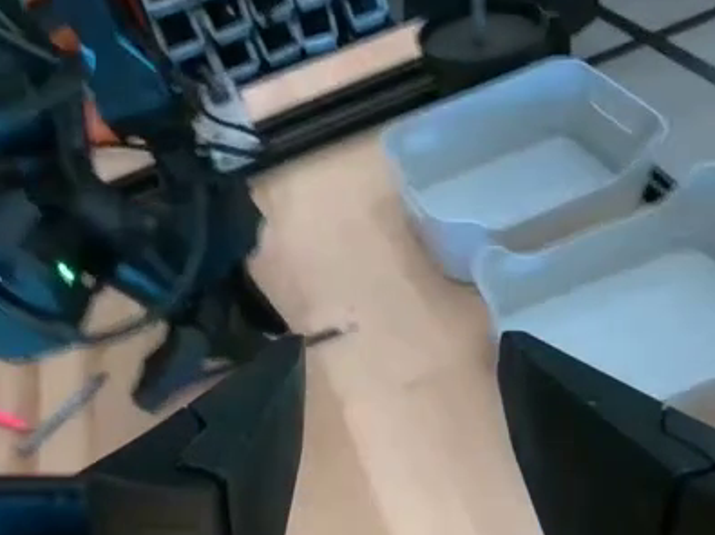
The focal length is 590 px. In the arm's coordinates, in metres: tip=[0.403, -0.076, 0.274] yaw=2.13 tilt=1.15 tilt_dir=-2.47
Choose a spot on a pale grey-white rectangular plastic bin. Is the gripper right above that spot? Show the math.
Pale grey-white rectangular plastic bin: pixel (706, 295)
Spot straight below the gripper: below the image
Gap right in the image ≈ 0.184 m
Gap up in the image ≈ 0.207 m
Image right, in the arm's axes = (cos(yaw), sin(yaw)) = (cos(2.13), sin(2.13)) = (-0.531, 0.848)
Image up, in the arm's axes = (-sin(yaw), cos(yaw)) = (-0.848, -0.531)
Move = gap right × image right + gap up × image up = 0.184 × (-0.531, 0.848) + 0.207 × (-0.848, -0.531) = (-0.273, 0.046) m
Goal = tip + move = (0.403, -0.076) + (-0.273, 0.046) = (0.130, -0.030) m
Distance to move = √((-0.273)² + 0.046²) = 0.277 m
Lined up (within 0.02 m)? 0.277 ≥ 0.02, so no
